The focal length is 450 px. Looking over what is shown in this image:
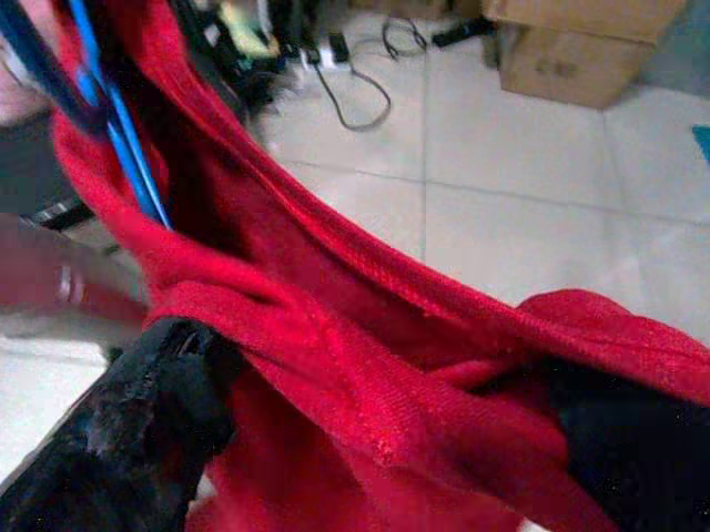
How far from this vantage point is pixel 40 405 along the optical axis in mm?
797

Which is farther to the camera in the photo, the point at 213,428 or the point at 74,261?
the point at 74,261

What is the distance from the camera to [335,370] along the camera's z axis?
7.2cm

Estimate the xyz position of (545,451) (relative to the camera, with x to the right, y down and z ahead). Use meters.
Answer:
(0.032, 0.032, 0.076)

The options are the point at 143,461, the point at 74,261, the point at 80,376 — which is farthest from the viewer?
the point at 80,376

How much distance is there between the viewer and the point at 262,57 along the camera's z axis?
109.1cm

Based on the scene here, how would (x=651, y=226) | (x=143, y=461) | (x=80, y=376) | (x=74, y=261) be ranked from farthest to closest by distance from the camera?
(x=651, y=226) → (x=80, y=376) → (x=74, y=261) → (x=143, y=461)

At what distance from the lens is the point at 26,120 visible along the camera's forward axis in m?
0.648

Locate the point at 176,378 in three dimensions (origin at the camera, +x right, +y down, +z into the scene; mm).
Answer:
(-28, 18, 68)

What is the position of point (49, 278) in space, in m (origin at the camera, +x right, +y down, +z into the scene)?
(-0.273, 0.014, 0.391)

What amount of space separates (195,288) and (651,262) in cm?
117.2

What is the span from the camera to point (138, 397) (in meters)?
0.063

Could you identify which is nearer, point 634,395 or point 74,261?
point 634,395

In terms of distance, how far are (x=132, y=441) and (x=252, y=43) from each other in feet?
3.916

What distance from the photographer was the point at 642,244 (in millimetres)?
1028

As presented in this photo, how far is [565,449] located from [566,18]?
4.093 feet

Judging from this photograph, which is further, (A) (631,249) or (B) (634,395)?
(A) (631,249)

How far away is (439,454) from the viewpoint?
0.241 feet

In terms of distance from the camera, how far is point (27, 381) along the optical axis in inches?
32.02

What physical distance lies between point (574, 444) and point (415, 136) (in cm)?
111.6

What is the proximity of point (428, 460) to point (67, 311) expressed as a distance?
1.468 ft

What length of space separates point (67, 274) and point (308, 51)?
0.996 m

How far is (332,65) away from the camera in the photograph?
119.7 cm
